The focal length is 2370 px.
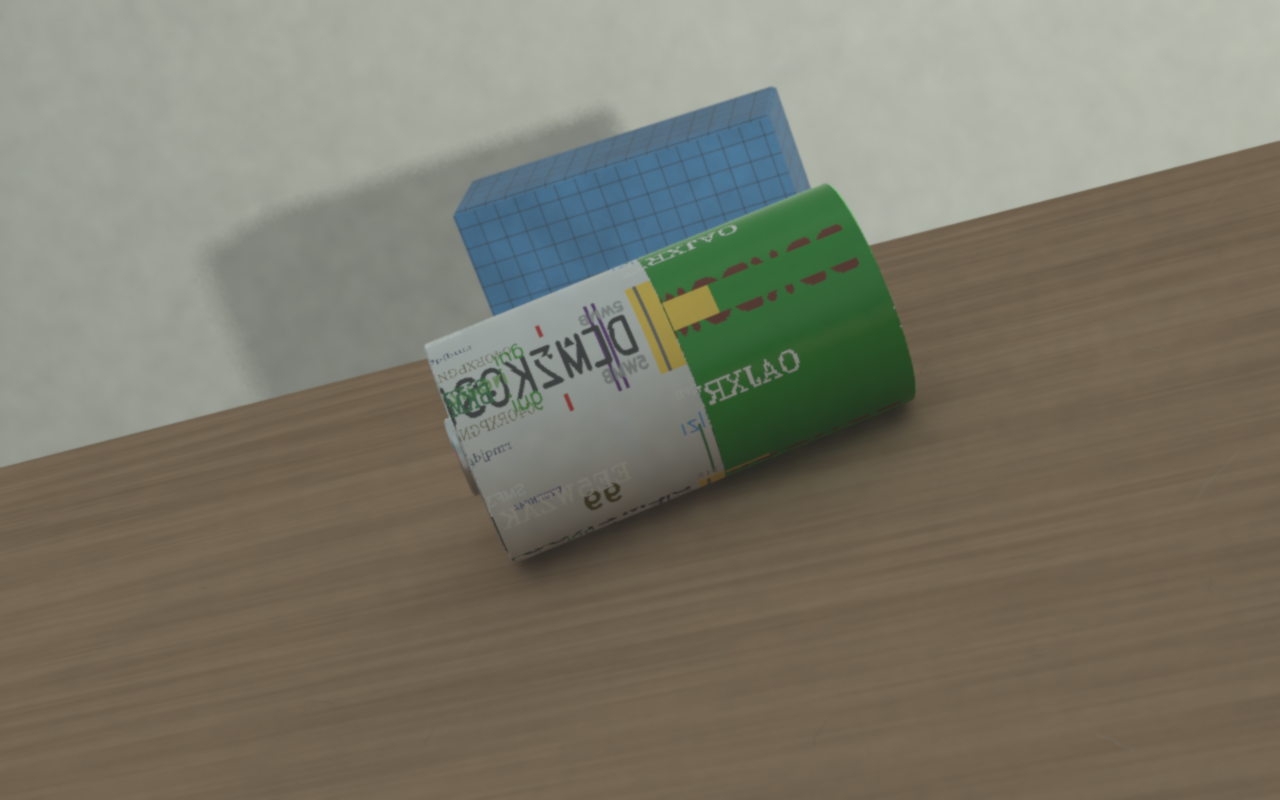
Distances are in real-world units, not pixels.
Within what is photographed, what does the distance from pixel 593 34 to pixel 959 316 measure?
2728mm

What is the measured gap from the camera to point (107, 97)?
326.3cm

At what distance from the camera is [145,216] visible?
131.15 inches

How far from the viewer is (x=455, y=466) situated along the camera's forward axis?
0.38 meters

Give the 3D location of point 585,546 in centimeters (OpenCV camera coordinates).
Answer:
(-0.8, 2.0, 33.0)

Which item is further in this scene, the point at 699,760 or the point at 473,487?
the point at 473,487

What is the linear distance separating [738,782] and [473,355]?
85 mm

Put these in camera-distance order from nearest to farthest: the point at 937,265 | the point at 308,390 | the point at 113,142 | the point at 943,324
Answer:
the point at 943,324
the point at 937,265
the point at 308,390
the point at 113,142

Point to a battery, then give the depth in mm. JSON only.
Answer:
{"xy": [672, 371], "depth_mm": 316}

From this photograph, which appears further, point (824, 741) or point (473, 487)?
point (473, 487)

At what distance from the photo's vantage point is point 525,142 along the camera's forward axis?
3.14m

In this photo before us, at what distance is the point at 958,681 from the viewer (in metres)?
0.26

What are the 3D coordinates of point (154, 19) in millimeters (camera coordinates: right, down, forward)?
(-654, -512, 3193)

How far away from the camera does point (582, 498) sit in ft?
1.05

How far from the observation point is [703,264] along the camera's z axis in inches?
12.65

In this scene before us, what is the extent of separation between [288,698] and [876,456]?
0.282 ft

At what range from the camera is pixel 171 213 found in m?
3.32
